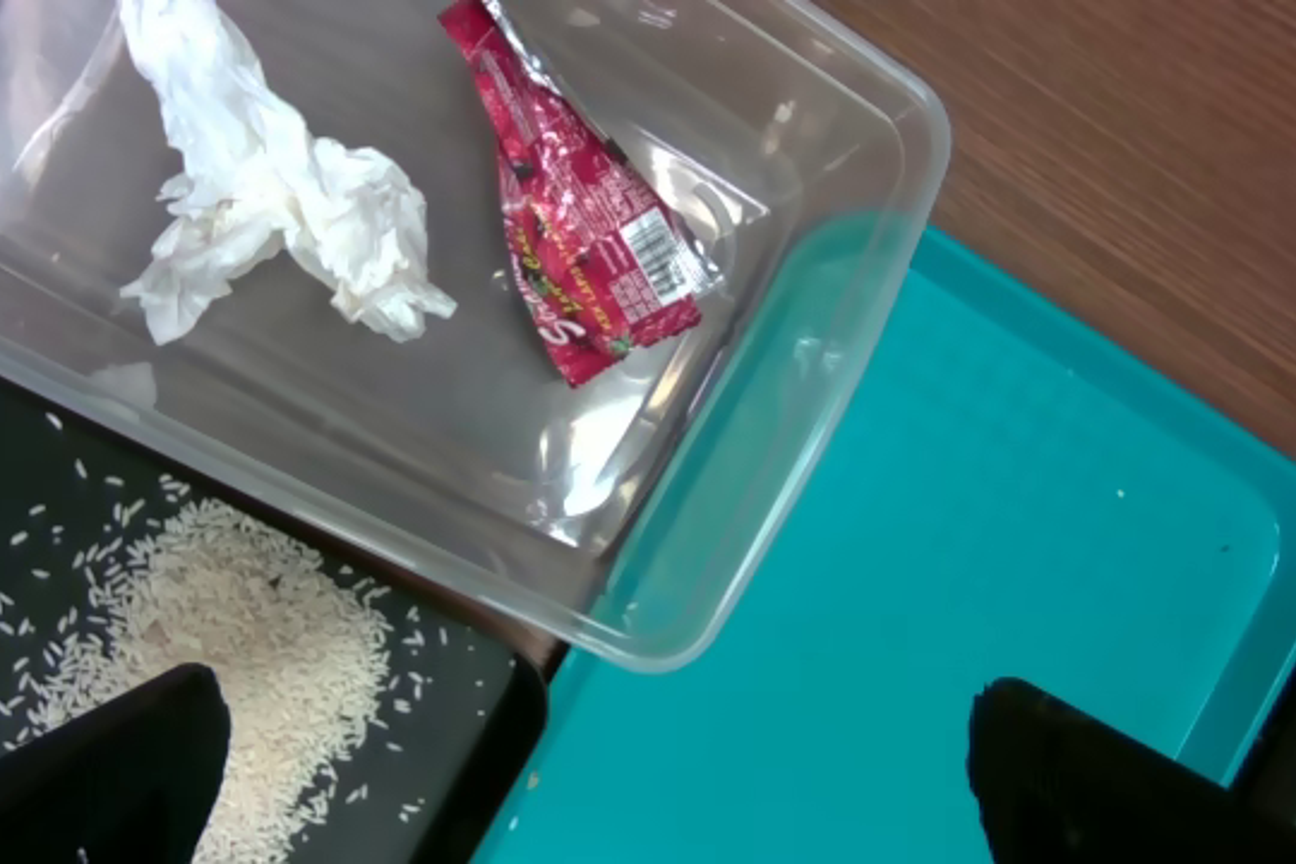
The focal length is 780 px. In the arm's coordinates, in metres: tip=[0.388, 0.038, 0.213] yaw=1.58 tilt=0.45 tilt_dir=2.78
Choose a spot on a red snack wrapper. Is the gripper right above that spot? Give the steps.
Red snack wrapper: pixel (579, 229)
Going straight down, the gripper lands at: (504, 497)
Error right in the picture: about 0.025 m
Error up in the picture: about 0.101 m
Picture right, in the arm's axes = (cos(yaw), sin(yaw)) = (cos(1.58), sin(1.58)) = (-0.009, 1.000)
Picture up, in the arm's axes = (-sin(yaw), cos(yaw)) = (-1.000, -0.009)
Move = error right * picture right + error up * picture up = 0.025 * (-0.009, 1.000) + 0.101 * (-1.000, -0.009) = (-0.101, 0.024) m
New position = tip + move = (0.388, 0.038) + (-0.101, 0.024) = (0.287, 0.062) m
Length of the move = sqrt((-0.101)^2 + 0.024^2) = 0.104 m
Lined up (within 0.02 m)? 0.104 >= 0.02, so no
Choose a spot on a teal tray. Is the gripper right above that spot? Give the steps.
Teal tray: pixel (985, 553)
Going straight down, the gripper lands at: (504, 497)
Error right in the picture: about 0.213 m
Error up in the picture: about -0.028 m
Picture right, in the arm's axes = (cos(yaw), sin(yaw)) = (cos(1.58), sin(1.58)) = (-0.009, 1.000)
Picture up, in the arm's axes = (-sin(yaw), cos(yaw)) = (-1.000, -0.009)
Move = error right * picture right + error up * picture up = 0.213 * (-0.009, 1.000) + (-0.028) * (-1.000, -0.009) = (0.026, 0.213) m
New position = tip + move = (0.388, 0.038) + (0.026, 0.213) = (0.414, 0.251) m
Length of the move = sqrt(0.026^2 + 0.213^2) = 0.215 m
Lined up (within 0.02 m)? 0.215 >= 0.02, so no
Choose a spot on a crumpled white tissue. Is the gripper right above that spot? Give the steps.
Crumpled white tissue: pixel (291, 202)
Going straight down, the gripper lands at: (504, 497)
Error right in the picture: about -0.070 m
Error up in the picture: about 0.101 m
Picture right, in the arm's axes = (cos(yaw), sin(yaw)) = (cos(1.58), sin(1.58)) = (-0.009, 1.000)
Picture up, in the arm's axes = (-sin(yaw), cos(yaw)) = (-1.000, -0.009)
Move = error right * picture right + error up * picture up = -0.070 * (-0.009, 1.000) + 0.101 * (-1.000, -0.009) = (-0.100, -0.071) m
New position = tip + move = (0.388, 0.038) + (-0.100, -0.071) = (0.288, -0.033) m
Length of the move = sqrt((-0.100)^2 + (-0.071)^2) = 0.123 m
Lined up (within 0.02 m)? 0.123 >= 0.02, so no
